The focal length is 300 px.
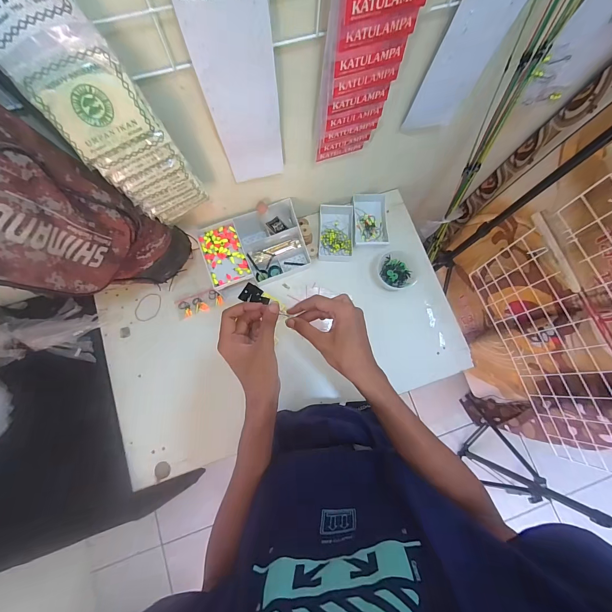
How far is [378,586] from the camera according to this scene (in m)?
0.216

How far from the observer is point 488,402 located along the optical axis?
1.264m

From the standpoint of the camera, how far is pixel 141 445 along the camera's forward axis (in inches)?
25.92

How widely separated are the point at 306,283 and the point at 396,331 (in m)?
0.252

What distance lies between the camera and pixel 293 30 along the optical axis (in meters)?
0.357

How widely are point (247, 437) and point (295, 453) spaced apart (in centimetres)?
6.4

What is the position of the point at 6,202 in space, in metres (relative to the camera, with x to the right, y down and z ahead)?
(-0.297, -0.103, 0.298)

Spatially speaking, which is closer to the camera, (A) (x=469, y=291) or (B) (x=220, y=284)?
(B) (x=220, y=284)

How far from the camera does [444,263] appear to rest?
1.045 metres

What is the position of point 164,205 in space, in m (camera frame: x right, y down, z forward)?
(-0.228, -0.162, 0.483)

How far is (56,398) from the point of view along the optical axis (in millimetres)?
688

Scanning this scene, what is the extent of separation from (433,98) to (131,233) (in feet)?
1.799

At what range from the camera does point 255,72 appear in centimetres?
36.0

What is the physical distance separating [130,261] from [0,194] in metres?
0.214

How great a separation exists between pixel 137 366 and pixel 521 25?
919 millimetres

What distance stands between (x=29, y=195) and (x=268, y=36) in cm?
30.8

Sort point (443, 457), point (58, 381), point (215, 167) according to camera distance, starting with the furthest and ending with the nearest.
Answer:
point (58, 381), point (215, 167), point (443, 457)

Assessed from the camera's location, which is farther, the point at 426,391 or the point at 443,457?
the point at 426,391

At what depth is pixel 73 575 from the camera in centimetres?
102.6

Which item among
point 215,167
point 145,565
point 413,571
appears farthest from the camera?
point 145,565

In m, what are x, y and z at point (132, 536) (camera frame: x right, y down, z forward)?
(-0.680, 0.901, 1.173)

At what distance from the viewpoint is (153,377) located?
0.697m

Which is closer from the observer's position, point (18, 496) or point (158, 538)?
point (18, 496)
